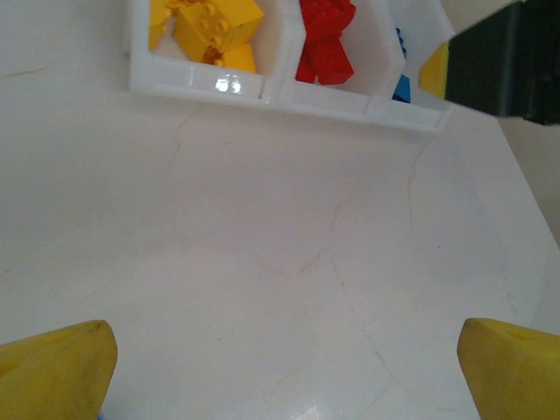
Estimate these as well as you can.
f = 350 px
- the yellow brick located at (238, 59) left or right of hand: Left
- the yellow brick located at (238, 59) ahead of fingertips along the tool axis: 256 millimetres
